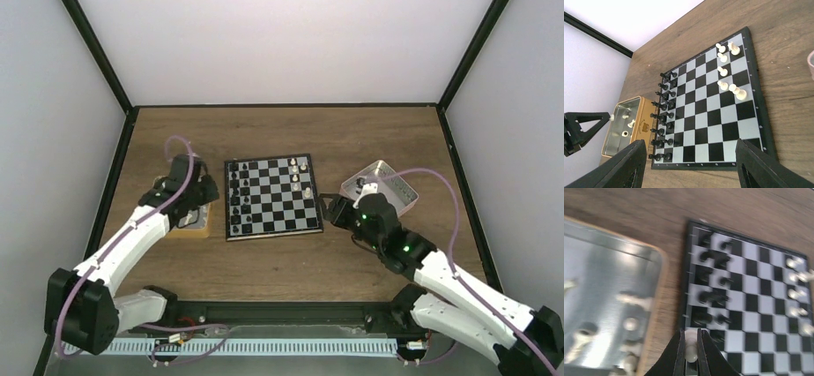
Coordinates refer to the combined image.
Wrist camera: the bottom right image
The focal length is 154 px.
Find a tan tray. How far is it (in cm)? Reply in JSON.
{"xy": [611, 266], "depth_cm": 21.0}
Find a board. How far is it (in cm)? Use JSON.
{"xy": [751, 303], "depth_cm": 26.1}
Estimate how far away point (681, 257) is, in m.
0.251
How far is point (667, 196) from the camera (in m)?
0.265
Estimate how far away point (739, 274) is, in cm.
26.4
